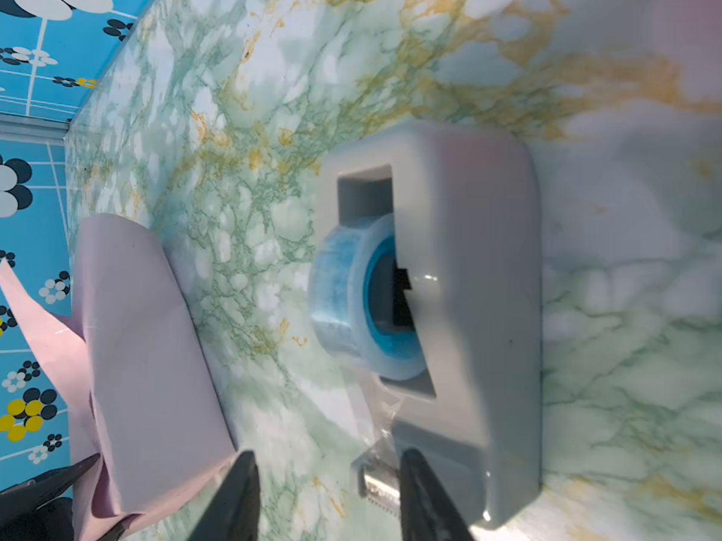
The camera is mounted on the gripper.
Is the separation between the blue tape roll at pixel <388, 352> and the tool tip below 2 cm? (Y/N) N.
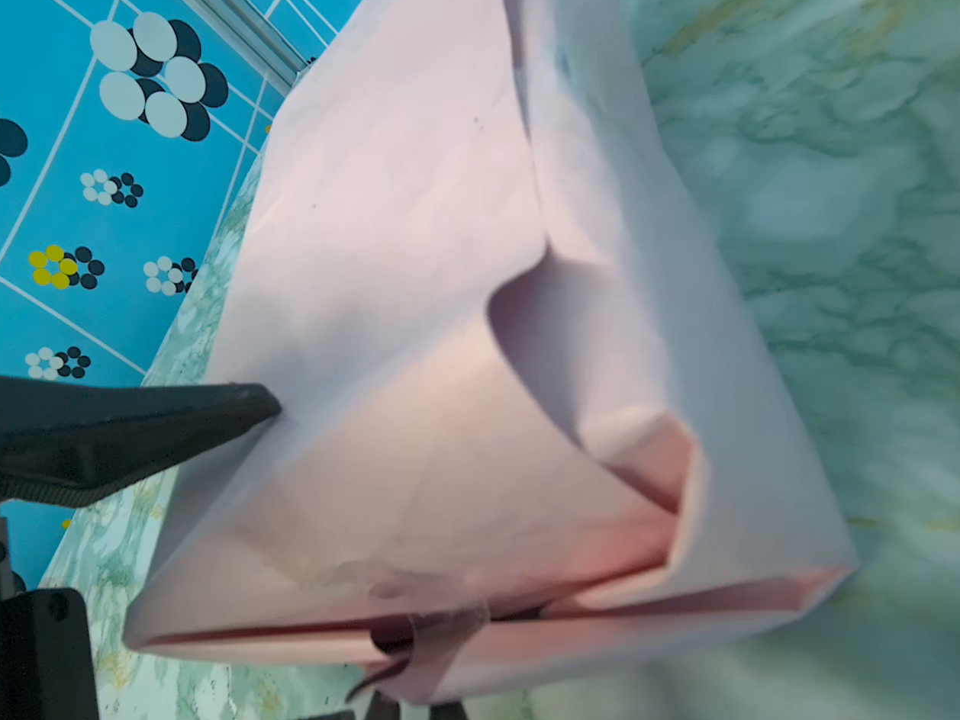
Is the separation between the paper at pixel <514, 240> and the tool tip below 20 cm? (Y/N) Y.
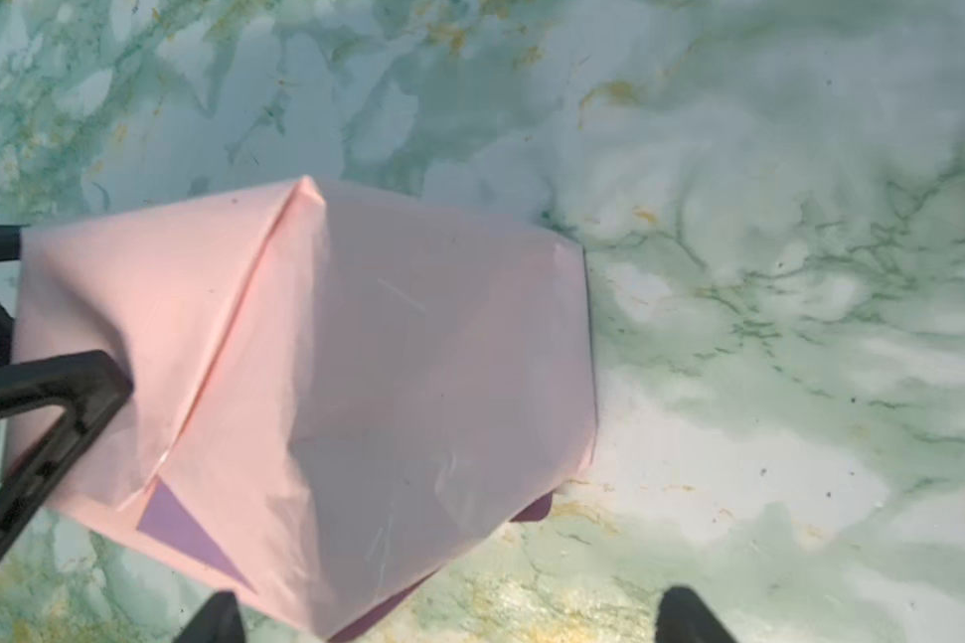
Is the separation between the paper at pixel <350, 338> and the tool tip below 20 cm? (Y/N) Y.
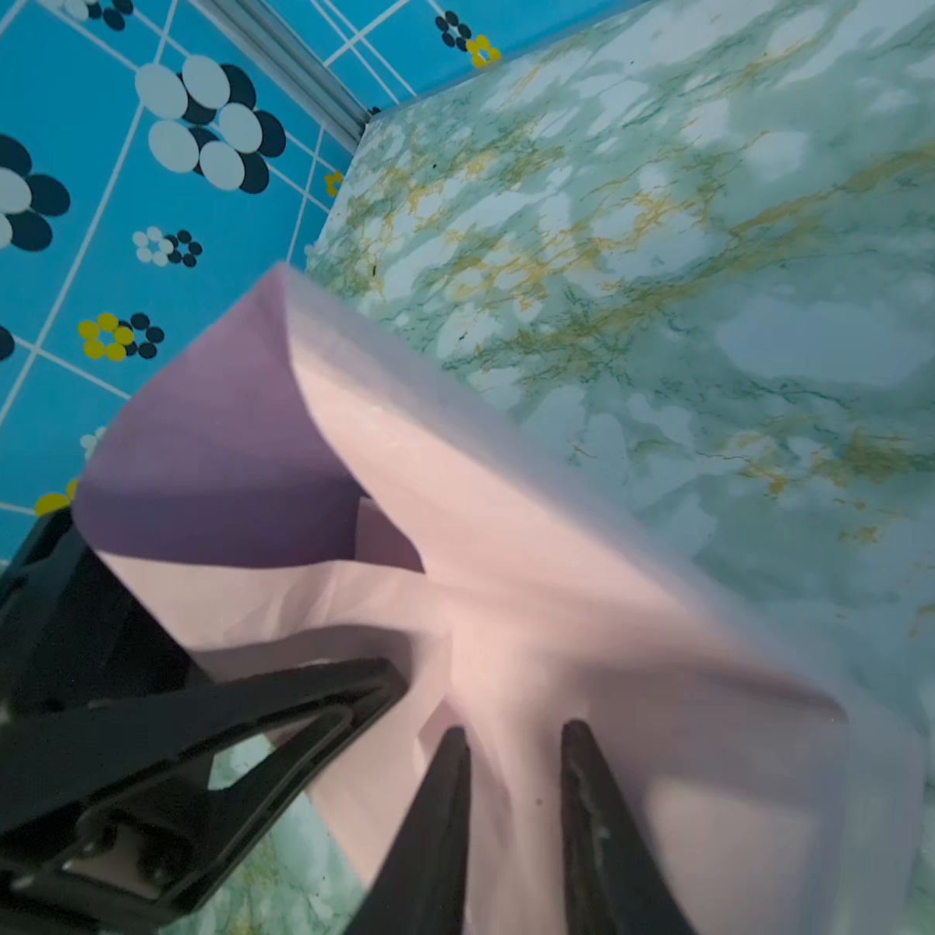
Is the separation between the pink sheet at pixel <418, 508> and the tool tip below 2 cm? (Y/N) N.
